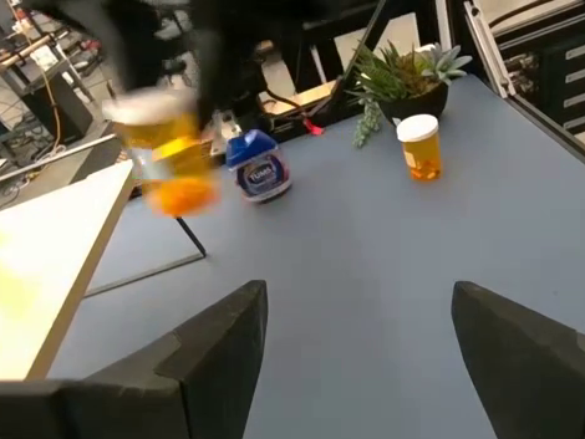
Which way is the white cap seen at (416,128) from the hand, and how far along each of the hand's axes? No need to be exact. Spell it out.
Ninety millimetres to the right, six millimetres up, three hundred sixty-three millimetres forward

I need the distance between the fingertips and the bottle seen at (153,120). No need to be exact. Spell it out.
One hundred sixty-one millimetres

